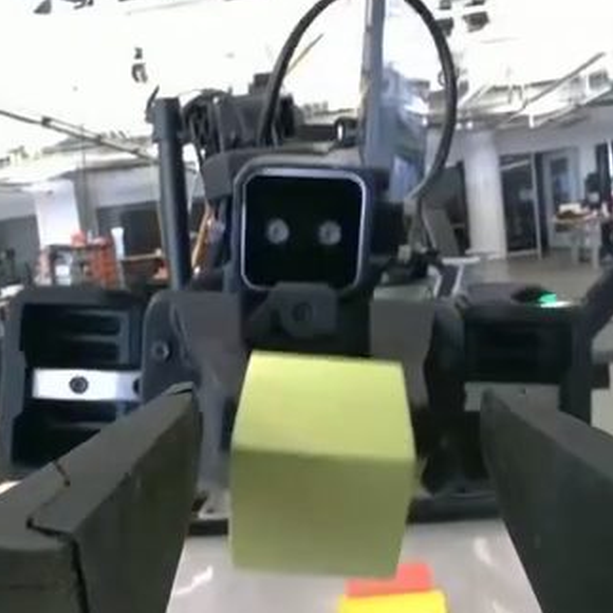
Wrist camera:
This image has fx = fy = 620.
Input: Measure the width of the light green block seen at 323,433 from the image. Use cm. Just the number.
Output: 3.6
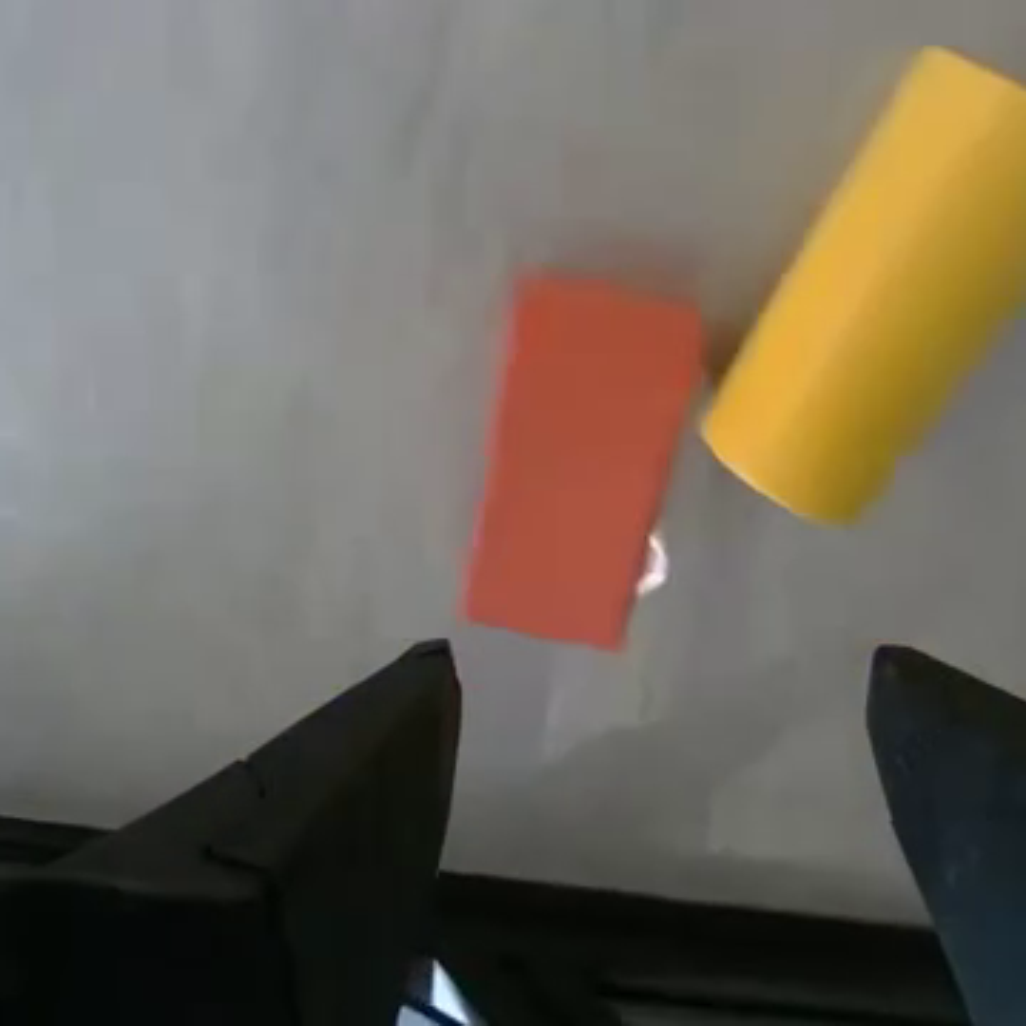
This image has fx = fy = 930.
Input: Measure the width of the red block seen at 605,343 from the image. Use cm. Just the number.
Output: 2.8
